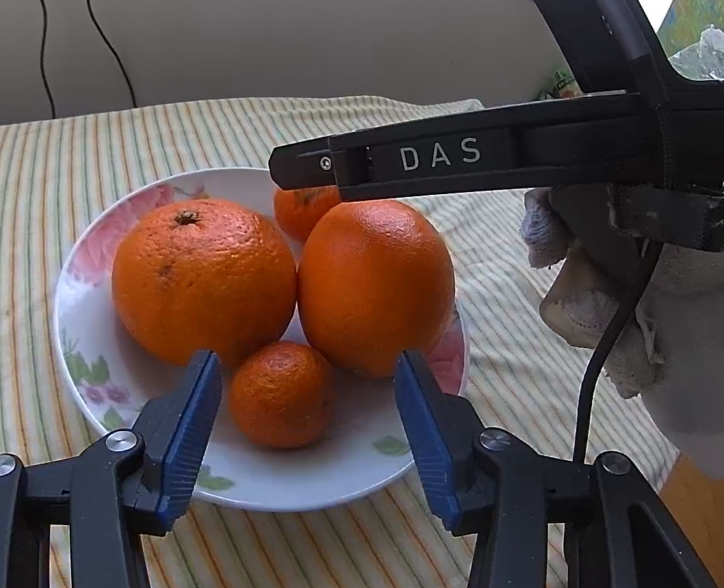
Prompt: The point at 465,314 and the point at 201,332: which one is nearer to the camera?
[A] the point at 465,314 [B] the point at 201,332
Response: B

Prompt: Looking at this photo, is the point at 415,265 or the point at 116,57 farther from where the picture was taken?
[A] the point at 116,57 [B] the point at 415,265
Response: A

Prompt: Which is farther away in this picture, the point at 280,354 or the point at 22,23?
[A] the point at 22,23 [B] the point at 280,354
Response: A

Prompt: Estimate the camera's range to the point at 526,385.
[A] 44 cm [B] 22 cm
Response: B

